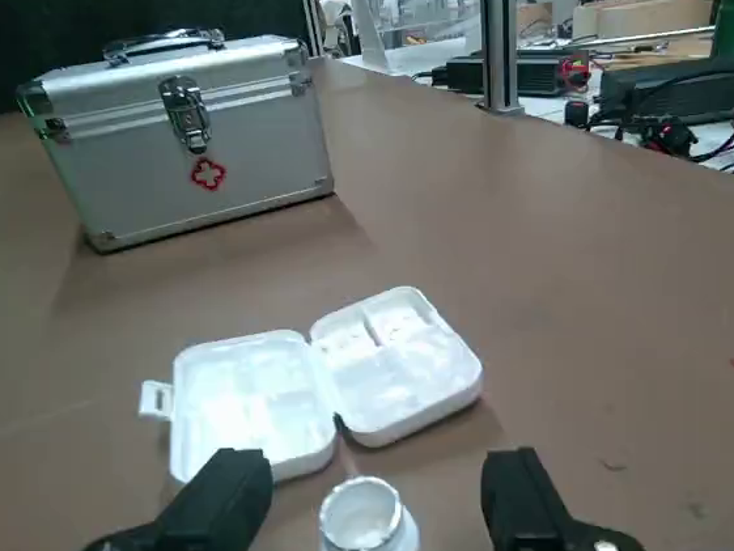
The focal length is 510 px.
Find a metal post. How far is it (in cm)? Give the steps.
Location: (500, 100)
Endpoints: (482, 47), (516, 47)
Span in pixels = 516 − 482 = 34 px
Actual span ≈ 5.0 cm
Distance = focal length × actual span ÷ span in pixels = 510 × 5.0 ÷ 34 = 75.0 cm
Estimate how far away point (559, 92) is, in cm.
86.3
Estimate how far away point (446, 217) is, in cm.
47.7
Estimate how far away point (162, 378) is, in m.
0.32
